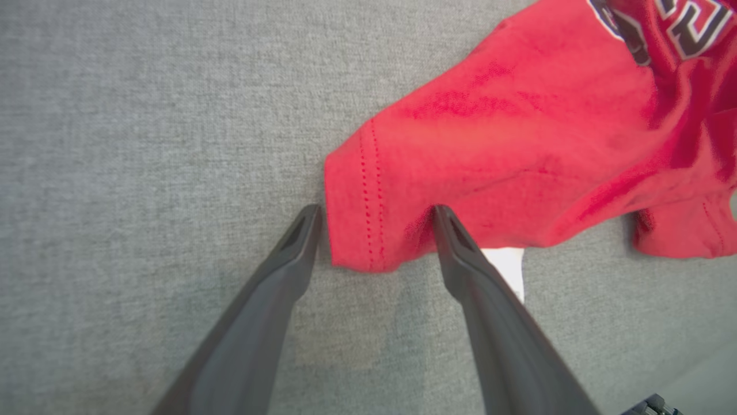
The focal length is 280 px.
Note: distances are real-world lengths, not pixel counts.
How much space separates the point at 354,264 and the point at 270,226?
0.105 ft

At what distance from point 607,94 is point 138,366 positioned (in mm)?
223

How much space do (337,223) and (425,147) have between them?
1.59 inches

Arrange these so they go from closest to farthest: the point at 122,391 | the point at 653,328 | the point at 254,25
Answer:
the point at 122,391 < the point at 254,25 < the point at 653,328

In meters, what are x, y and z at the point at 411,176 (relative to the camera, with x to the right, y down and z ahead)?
(0.015, -0.007, 0.096)

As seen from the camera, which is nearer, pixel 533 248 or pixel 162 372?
pixel 162 372

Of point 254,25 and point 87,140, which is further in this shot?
point 254,25

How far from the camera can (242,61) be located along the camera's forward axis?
0.340 feet

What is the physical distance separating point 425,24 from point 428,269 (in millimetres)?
112

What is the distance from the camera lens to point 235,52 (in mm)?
104

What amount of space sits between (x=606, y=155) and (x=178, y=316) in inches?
6.85

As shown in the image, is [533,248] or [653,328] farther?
[653,328]

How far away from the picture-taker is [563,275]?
0.432 feet

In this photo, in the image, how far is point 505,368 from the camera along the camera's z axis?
0.057m

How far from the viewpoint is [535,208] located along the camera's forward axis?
112 millimetres

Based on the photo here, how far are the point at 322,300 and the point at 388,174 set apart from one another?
50 millimetres

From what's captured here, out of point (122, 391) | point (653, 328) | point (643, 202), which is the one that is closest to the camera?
point (122, 391)

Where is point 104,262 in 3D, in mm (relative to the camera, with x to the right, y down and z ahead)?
(-81, 20, 82)

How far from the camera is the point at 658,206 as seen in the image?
134mm

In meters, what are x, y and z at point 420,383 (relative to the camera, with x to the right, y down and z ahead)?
(0.020, 0.072, 0.107)

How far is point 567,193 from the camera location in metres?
0.112

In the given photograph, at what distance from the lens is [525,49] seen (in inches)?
4.98

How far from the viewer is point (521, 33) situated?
0.125m
